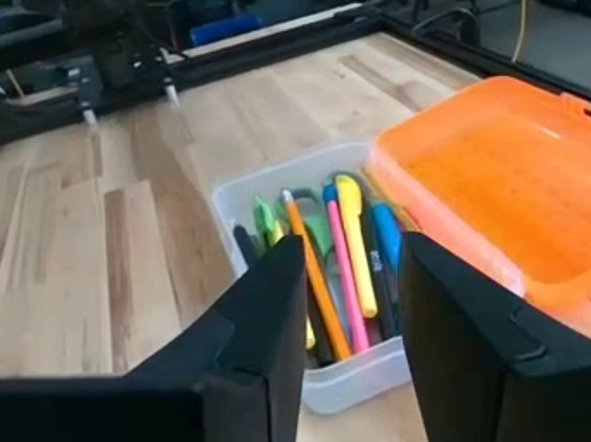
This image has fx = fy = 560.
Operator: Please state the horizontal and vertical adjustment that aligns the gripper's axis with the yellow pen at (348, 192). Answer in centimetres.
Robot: right by 2.8 and down by 11.0
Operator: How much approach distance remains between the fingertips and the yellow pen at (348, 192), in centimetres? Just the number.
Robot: 28.0
